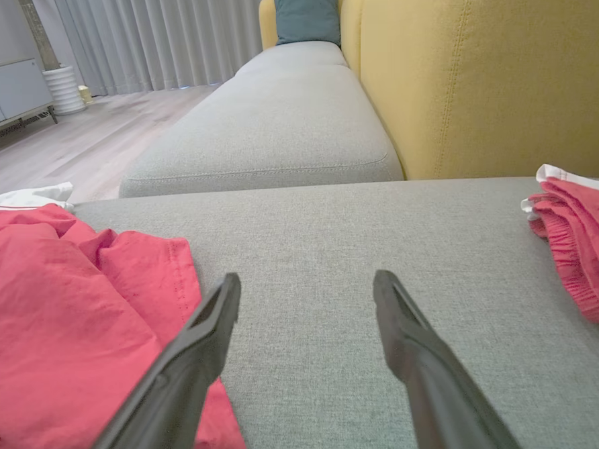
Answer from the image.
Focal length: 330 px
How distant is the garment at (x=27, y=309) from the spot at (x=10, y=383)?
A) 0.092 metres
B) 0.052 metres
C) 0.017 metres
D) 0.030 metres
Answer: B) 0.052 metres
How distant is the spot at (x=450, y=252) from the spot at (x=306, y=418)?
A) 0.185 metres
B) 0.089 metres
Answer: A) 0.185 metres
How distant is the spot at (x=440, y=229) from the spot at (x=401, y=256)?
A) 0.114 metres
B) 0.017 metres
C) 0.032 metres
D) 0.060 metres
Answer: D) 0.060 metres
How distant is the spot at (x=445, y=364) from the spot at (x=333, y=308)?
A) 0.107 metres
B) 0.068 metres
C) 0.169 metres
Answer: C) 0.169 metres
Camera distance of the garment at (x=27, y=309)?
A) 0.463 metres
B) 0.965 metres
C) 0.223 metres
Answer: C) 0.223 metres
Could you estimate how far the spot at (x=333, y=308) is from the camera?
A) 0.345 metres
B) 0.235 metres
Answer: B) 0.235 metres
